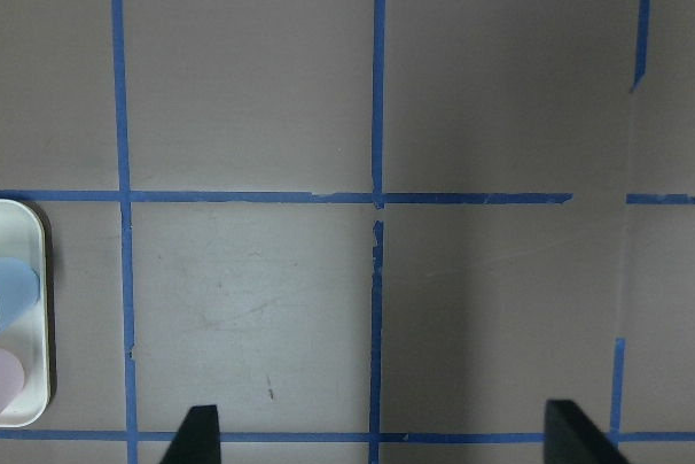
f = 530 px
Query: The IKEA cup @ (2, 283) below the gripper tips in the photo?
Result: no
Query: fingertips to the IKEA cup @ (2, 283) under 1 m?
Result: yes
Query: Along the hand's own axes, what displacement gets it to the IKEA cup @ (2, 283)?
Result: left: 0.299 m / down: 0.026 m / forward: 0.286 m
